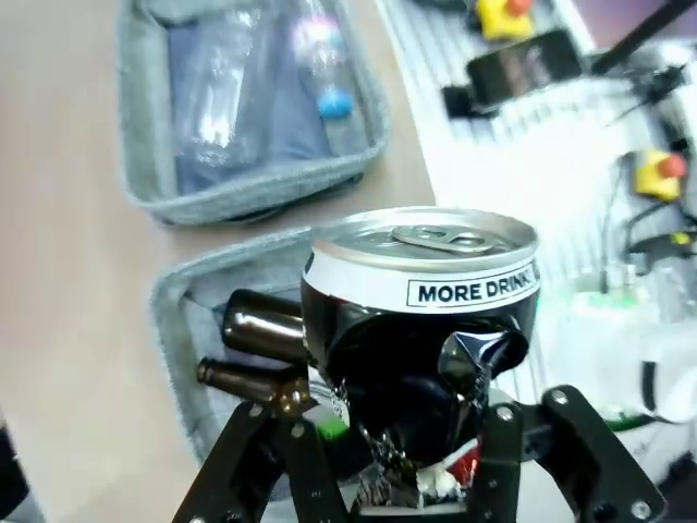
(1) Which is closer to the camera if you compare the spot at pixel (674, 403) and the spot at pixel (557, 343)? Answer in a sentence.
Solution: The spot at pixel (674, 403) is closest.
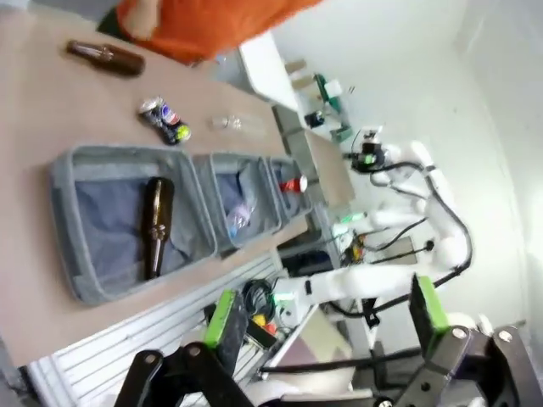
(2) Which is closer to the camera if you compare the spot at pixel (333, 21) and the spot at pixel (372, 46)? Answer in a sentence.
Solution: The spot at pixel (333, 21) is closest.
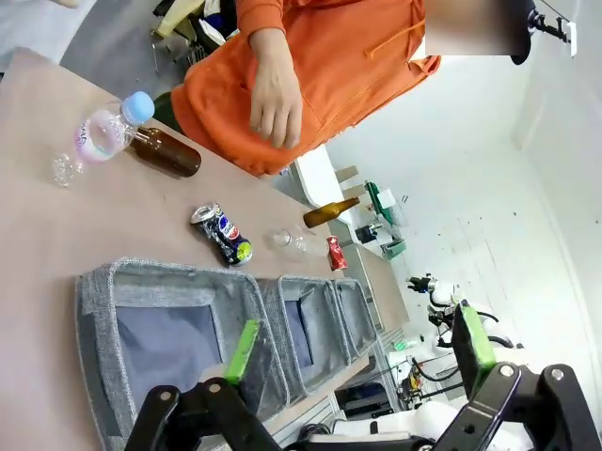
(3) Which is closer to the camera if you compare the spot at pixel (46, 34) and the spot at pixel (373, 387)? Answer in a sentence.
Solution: The spot at pixel (46, 34) is closest.
